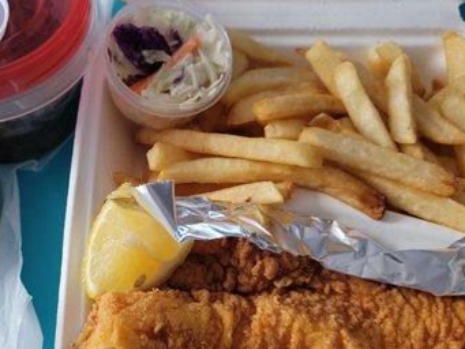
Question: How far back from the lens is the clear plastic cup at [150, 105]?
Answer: 502 mm

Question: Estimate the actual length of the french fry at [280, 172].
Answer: 98 mm

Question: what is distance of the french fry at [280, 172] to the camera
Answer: 489 mm

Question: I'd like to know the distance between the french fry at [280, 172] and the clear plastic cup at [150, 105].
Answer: 68 mm

